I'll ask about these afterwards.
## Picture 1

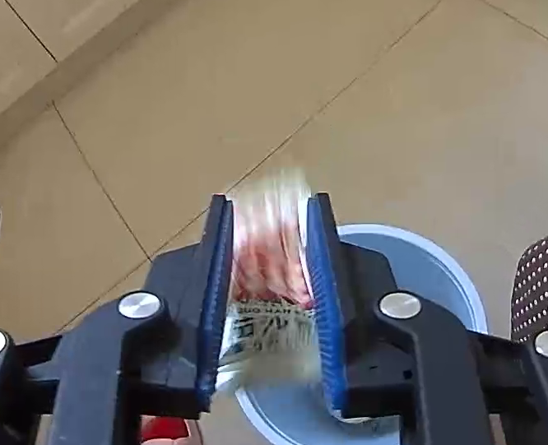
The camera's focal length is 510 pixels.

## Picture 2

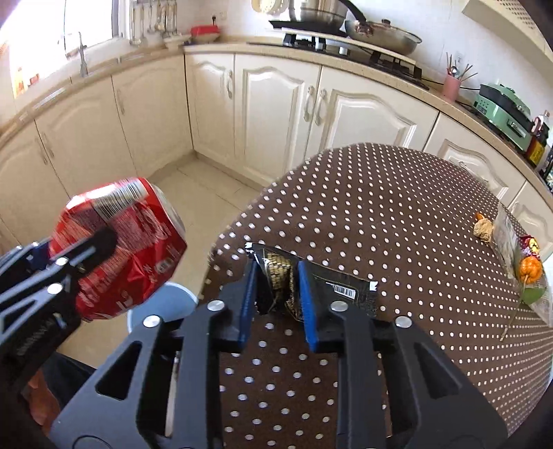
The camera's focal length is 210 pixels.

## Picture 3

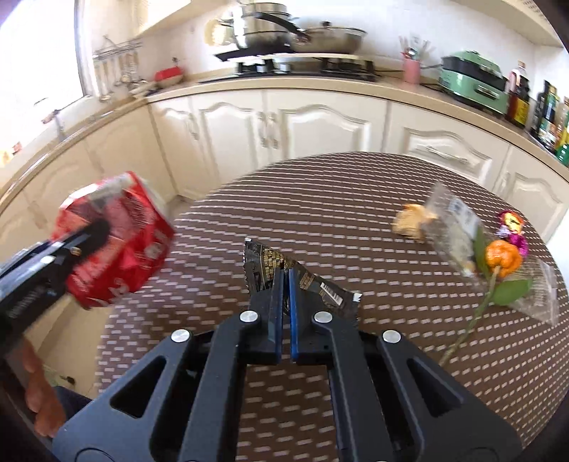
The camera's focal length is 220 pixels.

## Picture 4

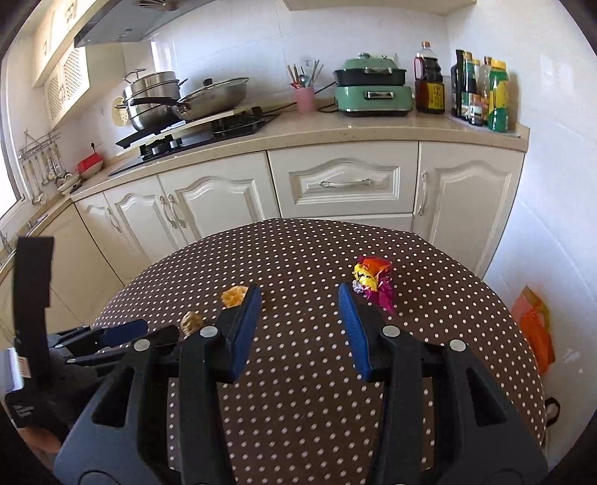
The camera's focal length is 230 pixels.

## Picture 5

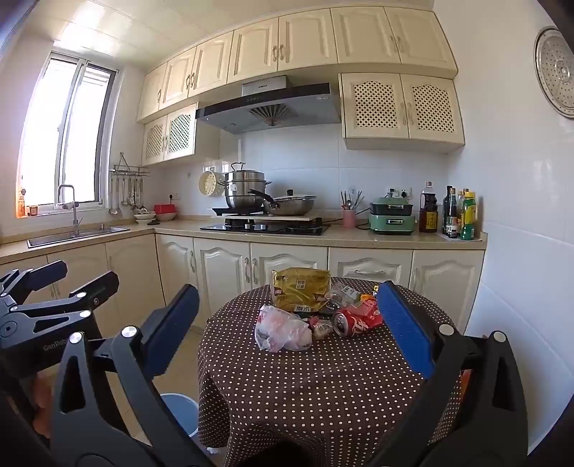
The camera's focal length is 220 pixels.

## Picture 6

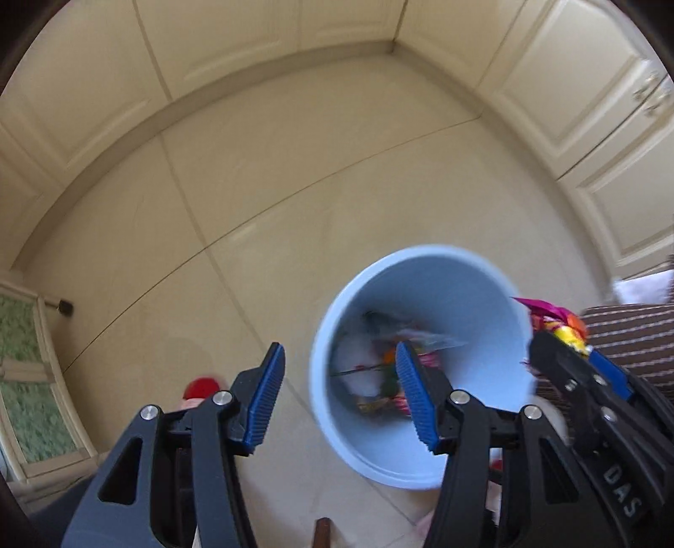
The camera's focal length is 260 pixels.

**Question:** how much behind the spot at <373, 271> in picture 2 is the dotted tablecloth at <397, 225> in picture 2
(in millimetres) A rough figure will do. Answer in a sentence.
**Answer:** My estimate is 34 mm.

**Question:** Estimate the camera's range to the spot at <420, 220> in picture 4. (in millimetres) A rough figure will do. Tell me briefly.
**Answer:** About 645 mm.

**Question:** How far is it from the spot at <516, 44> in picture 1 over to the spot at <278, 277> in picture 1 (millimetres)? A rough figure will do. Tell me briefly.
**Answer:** 880 mm or so.

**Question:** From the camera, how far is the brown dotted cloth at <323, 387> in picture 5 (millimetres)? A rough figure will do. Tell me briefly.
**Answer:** Close to 256 mm.

